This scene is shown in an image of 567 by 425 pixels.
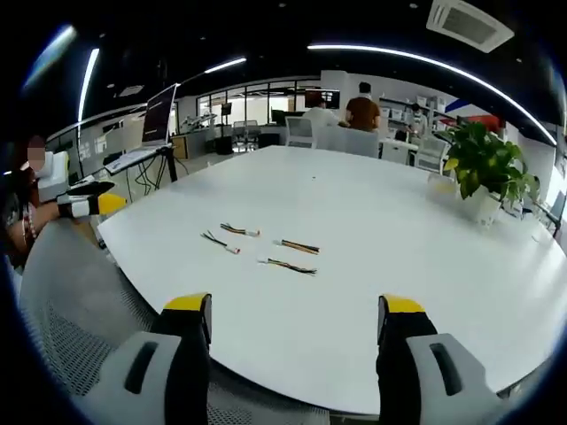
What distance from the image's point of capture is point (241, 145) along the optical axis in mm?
5123

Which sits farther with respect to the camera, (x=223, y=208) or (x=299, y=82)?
(x=299, y=82)

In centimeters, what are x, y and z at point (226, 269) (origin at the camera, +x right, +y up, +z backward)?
(-9.9, -8.4, -27.2)

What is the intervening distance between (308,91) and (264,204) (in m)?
3.32

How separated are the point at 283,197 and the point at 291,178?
16.6cm

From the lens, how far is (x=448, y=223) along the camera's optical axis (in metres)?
0.39

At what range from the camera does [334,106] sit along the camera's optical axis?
9.349 ft

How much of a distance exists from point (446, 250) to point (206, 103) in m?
7.45

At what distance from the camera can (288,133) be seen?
8.521 feet

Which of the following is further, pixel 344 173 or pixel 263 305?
pixel 344 173

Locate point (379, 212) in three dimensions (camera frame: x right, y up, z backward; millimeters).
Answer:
(229, 10, -443)

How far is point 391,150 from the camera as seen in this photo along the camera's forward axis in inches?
96.06

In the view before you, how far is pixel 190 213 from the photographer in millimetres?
421

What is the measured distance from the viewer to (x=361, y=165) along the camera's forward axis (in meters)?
0.86

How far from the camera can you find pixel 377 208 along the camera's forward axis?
46.1 cm

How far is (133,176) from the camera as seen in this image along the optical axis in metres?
0.75

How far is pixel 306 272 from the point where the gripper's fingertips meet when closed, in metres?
0.15

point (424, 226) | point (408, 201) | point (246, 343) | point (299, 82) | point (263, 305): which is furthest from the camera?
point (299, 82)

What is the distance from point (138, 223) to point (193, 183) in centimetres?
28.3

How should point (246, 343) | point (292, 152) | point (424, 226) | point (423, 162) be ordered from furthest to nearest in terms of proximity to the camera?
point (423, 162), point (292, 152), point (424, 226), point (246, 343)

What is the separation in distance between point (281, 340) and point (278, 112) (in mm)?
5371

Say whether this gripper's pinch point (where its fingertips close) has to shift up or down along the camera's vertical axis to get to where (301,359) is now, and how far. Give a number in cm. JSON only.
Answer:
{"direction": "down", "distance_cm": 9.7}

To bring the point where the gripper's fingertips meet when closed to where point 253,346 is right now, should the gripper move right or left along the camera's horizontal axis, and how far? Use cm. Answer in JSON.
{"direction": "left", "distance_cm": 5.2}

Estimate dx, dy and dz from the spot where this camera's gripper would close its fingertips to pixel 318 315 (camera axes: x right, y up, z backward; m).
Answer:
(0.024, -0.068, -0.080)

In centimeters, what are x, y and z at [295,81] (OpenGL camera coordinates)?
(17.0, 432.5, -492.8)

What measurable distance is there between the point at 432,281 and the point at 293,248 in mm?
255

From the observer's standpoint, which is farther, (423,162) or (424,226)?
(423,162)
